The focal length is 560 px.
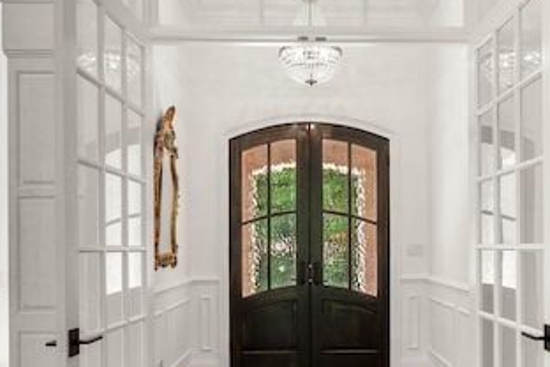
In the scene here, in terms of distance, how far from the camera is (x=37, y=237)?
3121mm

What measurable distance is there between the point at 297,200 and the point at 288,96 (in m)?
0.99

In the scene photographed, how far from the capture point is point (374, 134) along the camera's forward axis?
5344 millimetres

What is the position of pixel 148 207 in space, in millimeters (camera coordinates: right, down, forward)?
(-652, 136, 2989)

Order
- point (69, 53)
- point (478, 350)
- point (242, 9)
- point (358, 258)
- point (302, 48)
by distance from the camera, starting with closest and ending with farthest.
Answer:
point (69, 53), point (478, 350), point (242, 9), point (302, 48), point (358, 258)

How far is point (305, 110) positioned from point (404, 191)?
121 centimetres

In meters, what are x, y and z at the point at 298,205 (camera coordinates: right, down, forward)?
(0.24, 0.22, 5.30)

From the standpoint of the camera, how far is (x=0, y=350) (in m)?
5.10

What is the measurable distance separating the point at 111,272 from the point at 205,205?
289cm

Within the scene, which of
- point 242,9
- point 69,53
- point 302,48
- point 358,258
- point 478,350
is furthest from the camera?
point 358,258

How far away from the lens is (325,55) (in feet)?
14.7

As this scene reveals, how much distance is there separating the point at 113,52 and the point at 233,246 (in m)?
2.96

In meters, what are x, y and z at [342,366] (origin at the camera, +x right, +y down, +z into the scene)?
(0.65, 1.74, 5.10)

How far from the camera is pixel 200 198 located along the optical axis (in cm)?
534

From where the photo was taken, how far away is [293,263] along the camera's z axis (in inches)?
207

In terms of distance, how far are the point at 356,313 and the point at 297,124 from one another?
1.89 meters

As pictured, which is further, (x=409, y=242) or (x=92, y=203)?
(x=409, y=242)

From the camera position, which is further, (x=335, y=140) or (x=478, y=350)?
(x=335, y=140)

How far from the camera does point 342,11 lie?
10.4 ft

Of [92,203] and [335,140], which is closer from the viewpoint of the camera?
[92,203]

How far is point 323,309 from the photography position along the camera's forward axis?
5.18 metres

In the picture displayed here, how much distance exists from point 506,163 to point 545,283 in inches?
25.0

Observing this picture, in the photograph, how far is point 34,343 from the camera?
3.05 meters
